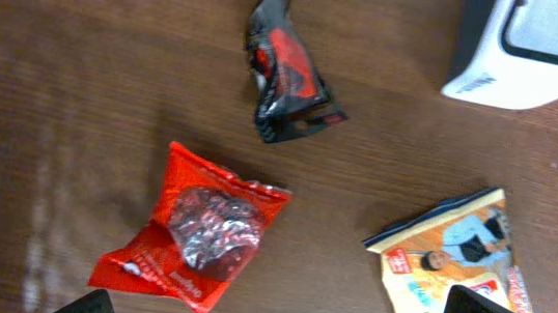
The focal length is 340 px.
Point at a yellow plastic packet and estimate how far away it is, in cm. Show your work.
Location: (443, 250)
Edges: (394, 307), (515, 263)
Apparent size = √((515 − 394)² + (307 − 263)²) = 129 px
Actual size ≈ 11.9 cm
Depth = focal length × actual size / apparent size = 340 × 11.9 / 129 = 31.4 cm
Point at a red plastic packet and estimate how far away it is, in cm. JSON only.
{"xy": [148, 268], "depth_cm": 26.4}
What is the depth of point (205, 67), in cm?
29.9
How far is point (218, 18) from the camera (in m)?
0.296
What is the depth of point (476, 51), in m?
0.256
